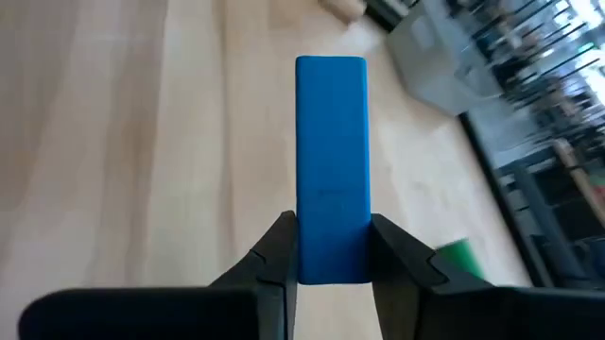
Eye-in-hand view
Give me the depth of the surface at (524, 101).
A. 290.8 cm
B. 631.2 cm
A. 290.8 cm
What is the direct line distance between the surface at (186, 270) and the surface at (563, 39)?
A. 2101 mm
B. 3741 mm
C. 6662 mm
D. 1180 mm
B. 3741 mm
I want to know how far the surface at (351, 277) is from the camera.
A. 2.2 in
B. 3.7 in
B. 3.7 in
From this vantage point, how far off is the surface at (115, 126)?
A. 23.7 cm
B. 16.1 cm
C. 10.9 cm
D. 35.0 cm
B. 16.1 cm
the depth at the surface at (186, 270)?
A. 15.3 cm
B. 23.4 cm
A. 15.3 cm
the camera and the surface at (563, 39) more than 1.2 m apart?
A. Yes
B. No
A. Yes
